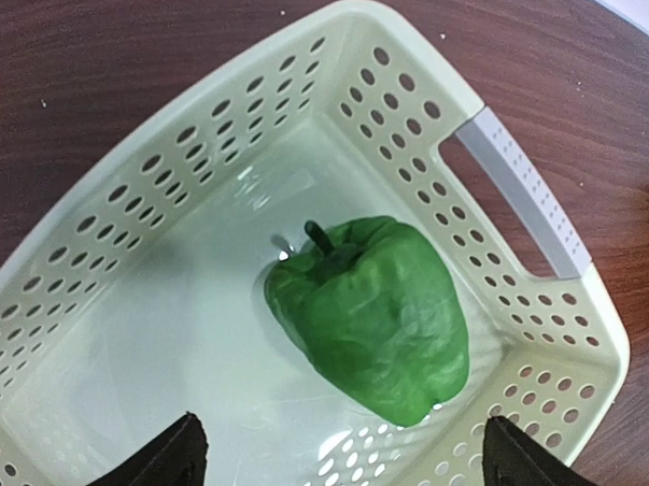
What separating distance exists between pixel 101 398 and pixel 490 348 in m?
0.222

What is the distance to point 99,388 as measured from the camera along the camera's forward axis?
0.152m

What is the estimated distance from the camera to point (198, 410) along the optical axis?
0.162 metres

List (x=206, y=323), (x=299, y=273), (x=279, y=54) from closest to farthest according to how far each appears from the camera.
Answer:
(x=279, y=54) → (x=299, y=273) → (x=206, y=323)

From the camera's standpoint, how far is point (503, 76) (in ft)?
0.732

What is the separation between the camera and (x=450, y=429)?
0.183 metres

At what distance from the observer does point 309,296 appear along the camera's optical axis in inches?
4.91

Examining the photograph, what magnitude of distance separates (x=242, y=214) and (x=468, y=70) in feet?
0.588

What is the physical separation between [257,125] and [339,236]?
61 millimetres

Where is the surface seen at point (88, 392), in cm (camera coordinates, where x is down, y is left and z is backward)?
(7.7, 12.4, -15.1)

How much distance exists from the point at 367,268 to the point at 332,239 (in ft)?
0.090

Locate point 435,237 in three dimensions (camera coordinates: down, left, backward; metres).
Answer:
(-0.003, -0.061, -0.192)

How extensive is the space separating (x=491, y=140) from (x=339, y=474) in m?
0.183

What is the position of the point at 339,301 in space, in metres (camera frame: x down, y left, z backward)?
(0.020, -0.005, -0.119)

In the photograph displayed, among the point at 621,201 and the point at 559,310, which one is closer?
the point at 559,310

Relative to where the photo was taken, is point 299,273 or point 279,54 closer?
point 279,54

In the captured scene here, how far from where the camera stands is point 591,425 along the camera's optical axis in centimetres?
11.7

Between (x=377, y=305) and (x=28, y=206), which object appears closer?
(x=377, y=305)

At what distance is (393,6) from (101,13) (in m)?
0.196

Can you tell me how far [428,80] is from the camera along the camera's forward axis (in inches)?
4.69

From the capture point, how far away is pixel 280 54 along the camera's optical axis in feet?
0.367

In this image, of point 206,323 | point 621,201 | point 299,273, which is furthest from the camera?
point 621,201

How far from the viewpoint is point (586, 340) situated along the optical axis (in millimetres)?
139
